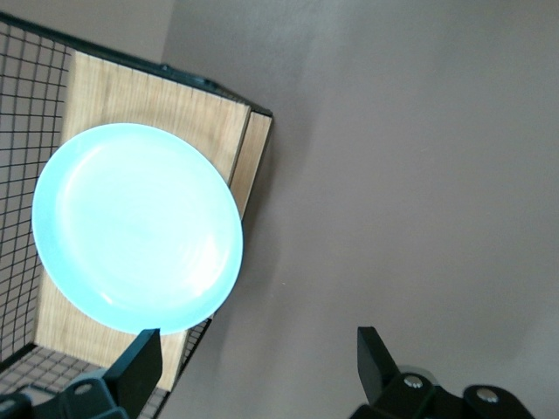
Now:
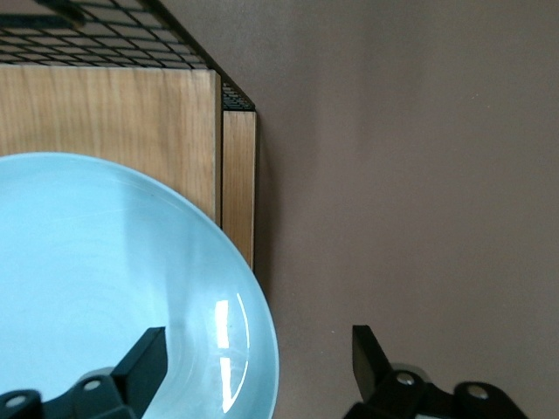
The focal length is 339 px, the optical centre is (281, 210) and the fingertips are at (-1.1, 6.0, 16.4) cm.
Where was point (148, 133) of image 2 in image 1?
[204, 128]
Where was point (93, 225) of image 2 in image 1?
[161, 168]
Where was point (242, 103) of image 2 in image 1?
[263, 111]
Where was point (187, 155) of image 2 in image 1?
[221, 146]
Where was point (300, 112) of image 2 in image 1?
[303, 126]
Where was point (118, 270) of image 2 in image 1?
[168, 196]
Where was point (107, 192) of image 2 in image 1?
[174, 153]
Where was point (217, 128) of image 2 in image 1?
[241, 136]
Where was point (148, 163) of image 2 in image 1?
[199, 144]
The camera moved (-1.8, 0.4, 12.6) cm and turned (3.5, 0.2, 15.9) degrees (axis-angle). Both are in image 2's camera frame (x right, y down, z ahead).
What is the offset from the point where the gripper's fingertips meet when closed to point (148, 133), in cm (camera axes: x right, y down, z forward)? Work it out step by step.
In image 1: (204, 128)
Lens distortion: small
With the camera's turn undone = (204, 128) rotated by (-3.5, -0.2, -15.9) degrees = (187, 173)
Parallax in y = 173 − 133 = 40 px
Pixels from centre = 173 − 210 = -37 px
Depth = (focal length × move down − pixels from centre × move ahead) ÷ parallax = (339 × 0.4 − (-37) × 12.6) ÷ 40 = (135.6 − (-466.2)) ÷ 40 = 601.8 ÷ 40 = 15.0 cm
Right of the camera = (x − centre x) × depth ÷ focal length = (148 − 281) × 15.0 ÷ 339 = -5.9 cm
Down from the camera = (y − centre y) × depth ÷ focal length = (133 − 210) × 15.0 ÷ 339 = -3.4 cm
From the fingertips = (right, down, depth) − fingertips = (-5.9, -3.4, 15.0) − (-1.1, 6.0, 16.4) = (-4.8, -9.4, -1.4) cm
Between the fingers? no
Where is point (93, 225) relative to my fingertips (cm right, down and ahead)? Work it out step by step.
In image 1: (161, 168)
Lens distortion: small
With the camera's turn undone = (161, 168) rotated by (-3.5, -0.2, -15.9) degrees = (156, 223)
Parallax in x = 156 − 93 = 63 px
Pixels from centre = 156 − 281 = -125 px
Depth = (focal length × move right − pixels from centre × move ahead) ÷ parallax = (339 × (-1.8) − (-125) × 12.6) ÷ 63 = (-610.2 − (-1575)) ÷ 63 = 964.8 ÷ 63 = 15.3 cm
Right of the camera ≈ -8.6 cm
Down from the camera ≈ 0.7 cm
From the fingertips = (right, down, depth) − fingertips = (-8.6, 0.7, 15.3) − (-1.1, 6.0, 16.4) = (-7.5, -5.3, -1.1) cm
Between the fingers? no
